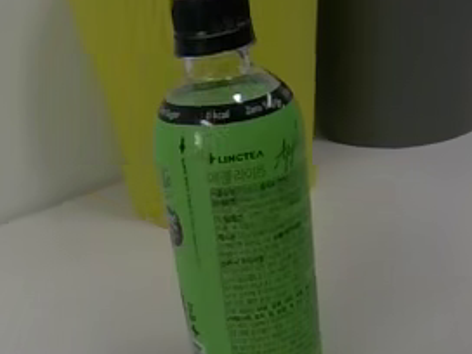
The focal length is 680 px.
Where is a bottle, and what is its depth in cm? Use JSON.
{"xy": [245, 240], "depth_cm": 27.7}
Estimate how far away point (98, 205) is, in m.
0.63
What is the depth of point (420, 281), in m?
0.42
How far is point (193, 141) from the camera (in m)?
0.26
